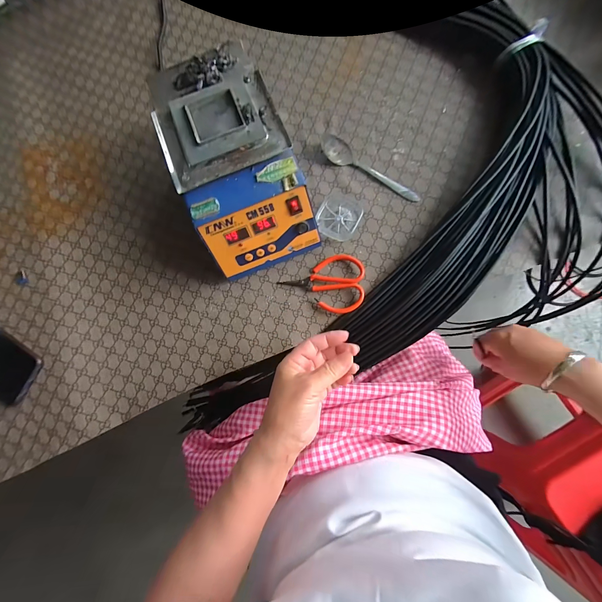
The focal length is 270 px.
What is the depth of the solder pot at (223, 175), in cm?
34.9
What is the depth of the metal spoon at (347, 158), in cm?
39.3
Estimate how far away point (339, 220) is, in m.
0.38
